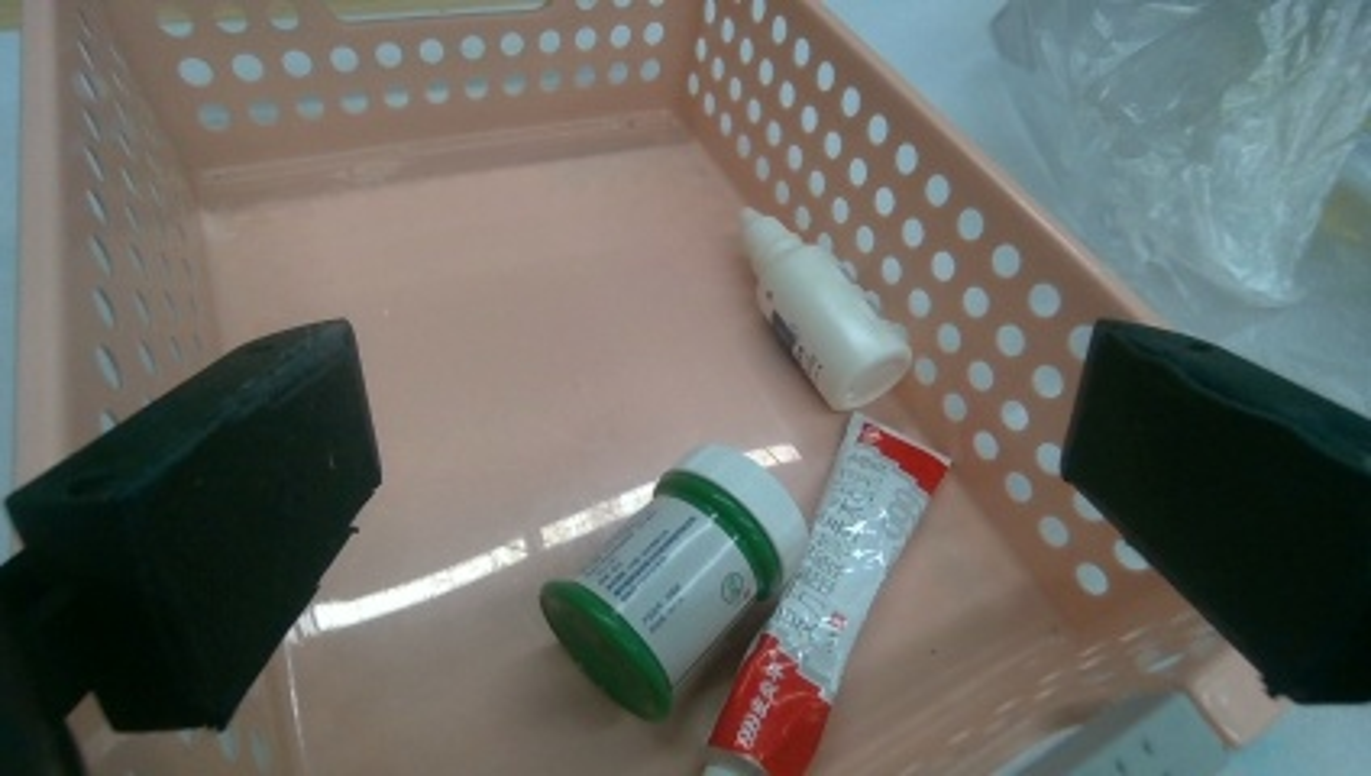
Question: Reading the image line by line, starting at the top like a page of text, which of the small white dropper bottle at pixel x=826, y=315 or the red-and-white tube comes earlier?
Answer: the small white dropper bottle

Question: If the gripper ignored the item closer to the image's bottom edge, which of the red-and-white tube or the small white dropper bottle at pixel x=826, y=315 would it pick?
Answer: the small white dropper bottle

